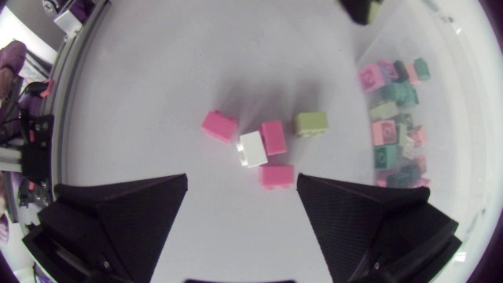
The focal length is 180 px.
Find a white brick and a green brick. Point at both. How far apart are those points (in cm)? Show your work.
White brick: at (253, 148), depth ≈ 17.0 cm
Green brick: at (311, 123), depth ≈ 17.6 cm
Difference across the image ≈ 6.6 cm
Depth difference = 17.6 - 17.0 = 0.6 cm
Distance = √(difference across the image² + depth difference²) = √(6.6² + 0.6²) = 6.6 cm
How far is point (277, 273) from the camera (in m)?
0.17
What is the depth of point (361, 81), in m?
0.22
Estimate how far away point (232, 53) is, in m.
0.22
